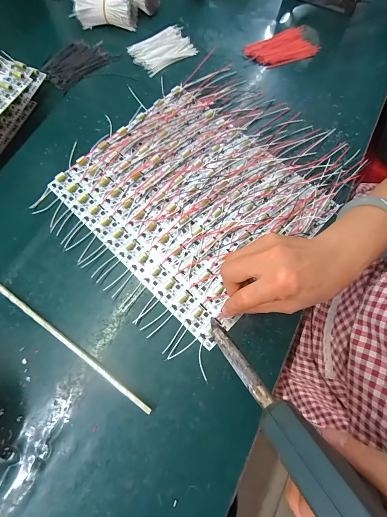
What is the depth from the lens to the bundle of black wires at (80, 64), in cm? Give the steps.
Edge pixels: (47, 79), (102, 42)
Actual size across the view ≈ 10.0 cm
Size in the image = √((102 − 47)² + (79 − 42)²) = 66 px
Focal length ≈ 270 px
Depth = focal length × actual size / size in the image = 270 × 10.0 / 66 = 40.9 cm
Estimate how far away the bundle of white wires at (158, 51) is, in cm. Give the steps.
Edge pixels: (134, 63), (188, 37)
Actual size across the view ≈ 9.4 cm
Size in the image = √((188 − 134)² + (63 − 37)²) = 60 px
Depth = focal length × actual size / size in the image = 270 × 9.4 / 60 = 42.3 cm
